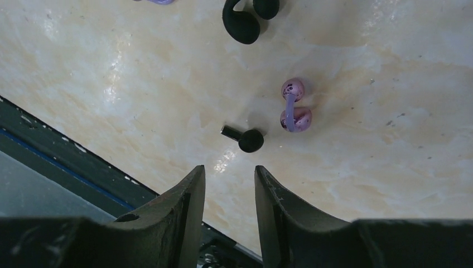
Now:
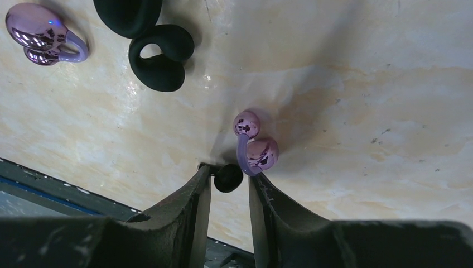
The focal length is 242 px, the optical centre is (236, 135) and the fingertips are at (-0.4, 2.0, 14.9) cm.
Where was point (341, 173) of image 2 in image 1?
[351, 153]
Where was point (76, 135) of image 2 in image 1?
[110, 82]
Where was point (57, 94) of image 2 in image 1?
[116, 34]
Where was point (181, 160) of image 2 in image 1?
[209, 122]
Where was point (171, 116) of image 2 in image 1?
[221, 74]
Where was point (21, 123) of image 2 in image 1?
[54, 59]
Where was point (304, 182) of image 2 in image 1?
[317, 159]
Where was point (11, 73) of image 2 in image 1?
[78, 5]
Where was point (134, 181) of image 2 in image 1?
[146, 141]
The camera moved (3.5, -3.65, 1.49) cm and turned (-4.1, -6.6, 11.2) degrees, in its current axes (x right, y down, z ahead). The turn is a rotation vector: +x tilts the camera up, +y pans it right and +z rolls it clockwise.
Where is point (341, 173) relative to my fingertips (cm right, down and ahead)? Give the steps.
Same point in image 1: (351, 153)
Lens distortion: small
Without the rotation = (351, 153) rotated by (4.1, 6.6, -11.2) degrees = (387, 109)
Parallax in y = 109 - 173 = -64 px
Pixels from centre = 109 - 135 = -26 px
Depth = (focal length * move down - pixels from centre * move ahead) / parallax = (242 * (-3.65) - (-26) * 1.49) / (-64) = (-883.3 - (-38.74)) / (-64) = -844.56 / (-64) = 13.2 cm
Right of the camera = (x - centre x) * depth / focal length = (341 - 236) * 13.2 / 242 = 5.7 cm
Down from the camera = (y - centre y) * depth / focal length = (173 - 135) * 13.2 / 242 = 2.1 cm
From the fingertips = (right, down, depth) - fingertips = (5.7, 2.1, 13.2) - (-0.4, 2.0, 14.9) = (6.1, 0.1, -1.7) cm
Between the fingers? no
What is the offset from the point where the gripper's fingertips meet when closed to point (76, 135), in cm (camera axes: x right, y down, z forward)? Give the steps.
Same point in image 1: (110, 82)
Lens distortion: small
Without the rotation = (110, 82) rotated by (4.1, 6.6, -11.2) degrees = (133, 89)
Parallax in x = 133 - 76 = 57 px
Pixels from centre = 133 - 236 = -103 px
Depth = (focal length * move right - pixels from centre * move ahead) / parallax = (242 * 3.5 - (-103) * 1.49) / 57 = (847 - (-153.47)) / 57 = 1000.47 / 57 = 17.6 cm
Right of the camera = (x - centre x) * depth / focal length = (76 - 236) * 17.6 / 242 = -11.6 cm
Down from the camera = (y - centre y) * depth / focal length = (135 - 135) * 17.6 / 242 = 0.0 cm
From the fingertips = (right, down, depth) - fingertips = (-11.6, 0.0, 17.6) - (-0.4, 2.0, 14.9) = (-11.2, -2.0, 2.7) cm
Between the fingers? no
